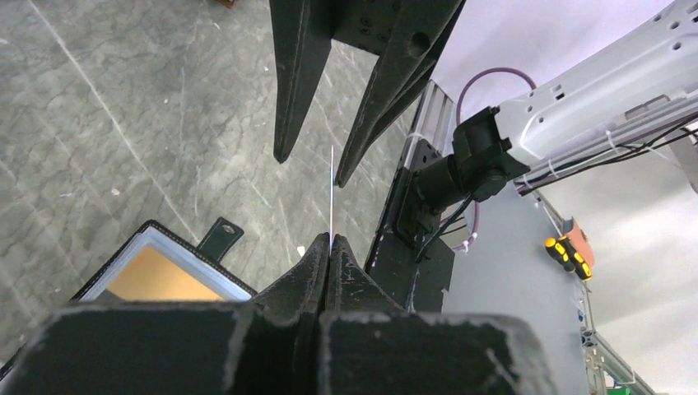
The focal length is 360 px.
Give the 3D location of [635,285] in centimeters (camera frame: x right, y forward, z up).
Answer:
(84.8, 103.8, -25.5)

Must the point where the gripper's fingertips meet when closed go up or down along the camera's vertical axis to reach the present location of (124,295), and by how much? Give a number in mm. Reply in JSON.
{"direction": "down", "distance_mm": 43}

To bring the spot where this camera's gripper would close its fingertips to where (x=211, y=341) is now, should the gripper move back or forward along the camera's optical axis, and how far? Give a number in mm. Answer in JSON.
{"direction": "back", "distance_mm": 117}

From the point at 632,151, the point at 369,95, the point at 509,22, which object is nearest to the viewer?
the point at 369,95

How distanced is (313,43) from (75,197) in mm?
201

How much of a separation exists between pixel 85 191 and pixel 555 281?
760 mm

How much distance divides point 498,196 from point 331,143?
397 millimetres

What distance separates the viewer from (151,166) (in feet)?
0.925

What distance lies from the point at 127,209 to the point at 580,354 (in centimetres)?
75.2

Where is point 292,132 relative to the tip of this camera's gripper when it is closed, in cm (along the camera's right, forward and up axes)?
(-2.2, 3.0, 5.1)

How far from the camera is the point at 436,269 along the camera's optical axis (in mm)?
458

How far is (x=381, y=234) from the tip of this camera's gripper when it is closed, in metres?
0.280

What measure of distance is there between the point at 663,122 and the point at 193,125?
0.726 m

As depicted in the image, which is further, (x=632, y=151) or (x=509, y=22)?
(x=632, y=151)

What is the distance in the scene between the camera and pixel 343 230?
38.8cm

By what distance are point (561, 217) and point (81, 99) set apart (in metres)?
0.962

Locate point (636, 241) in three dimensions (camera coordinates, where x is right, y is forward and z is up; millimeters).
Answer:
(778, 947, -113)

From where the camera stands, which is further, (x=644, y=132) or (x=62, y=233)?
(x=644, y=132)

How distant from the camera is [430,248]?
0.459 m

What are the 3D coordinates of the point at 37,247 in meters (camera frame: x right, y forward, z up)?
(-0.193, 0.218, -0.030)

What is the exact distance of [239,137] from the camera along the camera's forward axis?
349 millimetres

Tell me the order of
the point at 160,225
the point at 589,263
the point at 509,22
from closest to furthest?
the point at 160,225, the point at 509,22, the point at 589,263

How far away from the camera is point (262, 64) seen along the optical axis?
1.343ft

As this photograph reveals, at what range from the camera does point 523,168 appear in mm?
398

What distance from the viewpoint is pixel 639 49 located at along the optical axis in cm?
30.1

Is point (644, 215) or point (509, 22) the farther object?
point (644, 215)

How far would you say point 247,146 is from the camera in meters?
0.351
